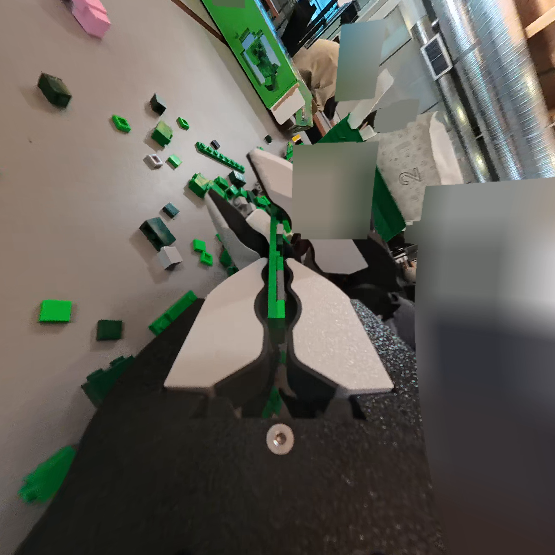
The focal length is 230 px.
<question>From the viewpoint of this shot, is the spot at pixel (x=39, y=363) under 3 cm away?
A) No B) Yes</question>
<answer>A) No</answer>
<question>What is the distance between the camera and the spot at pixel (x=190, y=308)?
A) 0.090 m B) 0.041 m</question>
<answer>A) 0.090 m</answer>
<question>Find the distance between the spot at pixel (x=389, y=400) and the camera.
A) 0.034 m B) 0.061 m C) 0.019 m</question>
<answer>B) 0.061 m</answer>
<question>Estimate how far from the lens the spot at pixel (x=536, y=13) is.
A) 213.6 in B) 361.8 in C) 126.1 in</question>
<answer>C) 126.1 in</answer>
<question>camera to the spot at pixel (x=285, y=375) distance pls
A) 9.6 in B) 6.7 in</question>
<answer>B) 6.7 in</answer>
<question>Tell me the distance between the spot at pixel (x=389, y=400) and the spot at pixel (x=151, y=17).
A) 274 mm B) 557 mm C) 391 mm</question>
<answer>C) 391 mm</answer>
